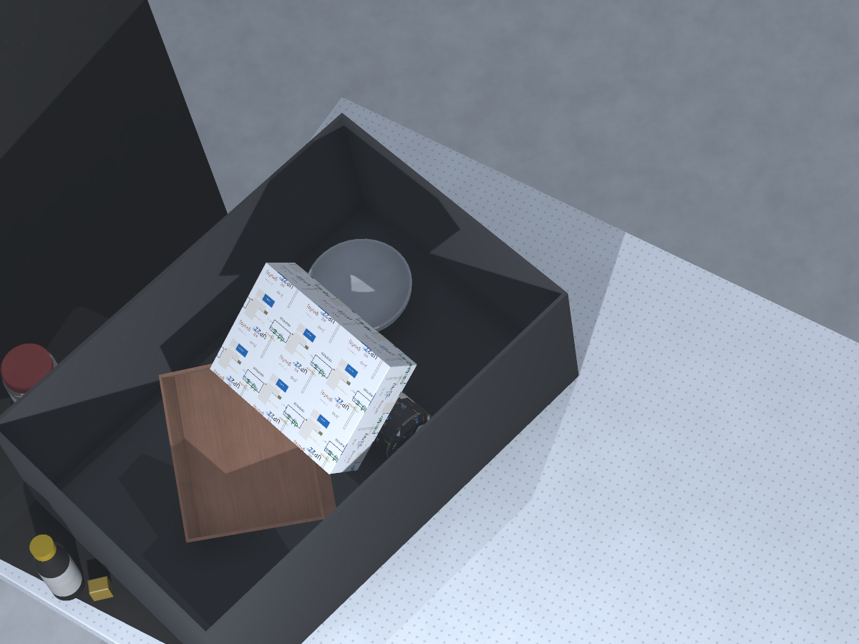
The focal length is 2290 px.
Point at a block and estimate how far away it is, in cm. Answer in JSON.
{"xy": [100, 588], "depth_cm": 287.3}
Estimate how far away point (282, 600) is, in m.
2.714
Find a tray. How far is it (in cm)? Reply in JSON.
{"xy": [235, 461], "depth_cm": 288.6}
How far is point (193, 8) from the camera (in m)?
4.249
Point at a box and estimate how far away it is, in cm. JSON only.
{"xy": [312, 367], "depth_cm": 272.4}
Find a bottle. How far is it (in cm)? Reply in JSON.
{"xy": [56, 568], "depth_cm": 282.2}
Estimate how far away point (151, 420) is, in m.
3.007
